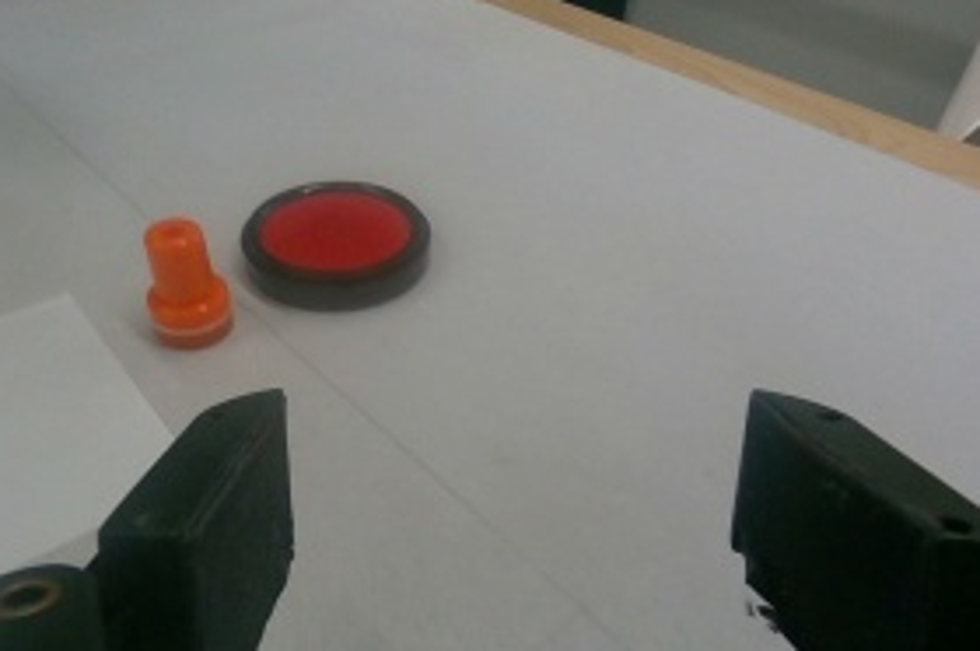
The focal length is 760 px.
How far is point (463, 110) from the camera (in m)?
0.386
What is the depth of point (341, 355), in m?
0.249
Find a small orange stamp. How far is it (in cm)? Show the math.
Location: (187, 288)
Endpoints: (185, 217), (192, 346)
Size in the image = √((192 - 185)² + (346 - 217)²) = 129 px
Real size ≈ 4.0 cm
Depth = focal length × real size / size in the image = 760 × 4.0 / 129 = 23.6 cm
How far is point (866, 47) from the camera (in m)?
1.431
